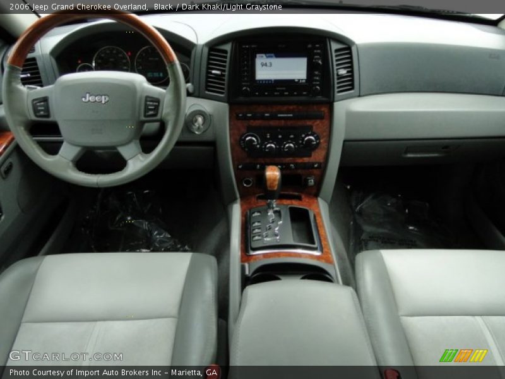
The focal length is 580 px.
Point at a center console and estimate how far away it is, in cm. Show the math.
Position in the image: (282, 148)
Opposite edges: (280, 35), (284, 277)
Size in pixels = sqrt((284 - 280)^2 + (277 - 35)^2) = 242 px
Real size ≈ 61.2 cm
Depth = focal length * real size / size in pixels = 580 * 61.2 / 242 = 146.7 cm
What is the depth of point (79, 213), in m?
1.882
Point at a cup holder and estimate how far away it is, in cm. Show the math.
Position in the image: (317, 277)
Opposite edges: (300, 278), (332, 279)
Size in pixels = sqrt((332 - 300)^2 + (279 - 278)^2) = 32 px
Real size ≈ 7.6 cm
Depth = focal length * real size / size in pixels = 580 * 7.6 / 32 = 137.8 cm
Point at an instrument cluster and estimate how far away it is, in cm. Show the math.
Position in the image: (121, 57)
Opposite edges: (62, 53), (189, 63)
Size in pixels = sqrt((189 - 62)^2 + (63 - 53)^2) = 127 px
Real size ≈ 32.1 cm
Depth = focal length * real size / size in pixels = 580 * 32.1 / 127 = 146.6 cm
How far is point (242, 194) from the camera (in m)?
1.627
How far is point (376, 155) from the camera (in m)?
1.667
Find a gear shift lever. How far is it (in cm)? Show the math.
Position in the image: (272, 185)
Opposite edges: (271, 210), (273, 165)
Size in pixels = sqrt((273 - 271)^2 + (210 - 165)^2) = 45 px
Real size ≈ 10.9 cm
Depth = focal length * real size / size in pixels = 580 * 10.9 / 45 = 140.5 cm
